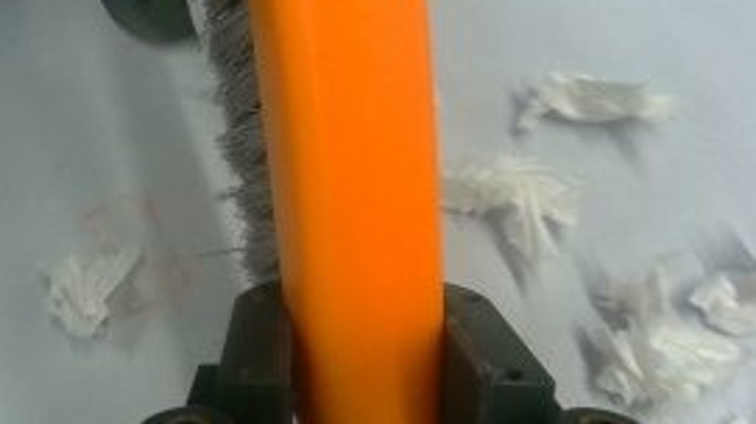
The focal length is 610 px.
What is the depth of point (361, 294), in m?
0.086
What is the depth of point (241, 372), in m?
0.078
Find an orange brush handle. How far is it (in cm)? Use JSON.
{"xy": [338, 15], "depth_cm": 7.8}
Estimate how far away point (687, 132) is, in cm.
22.7
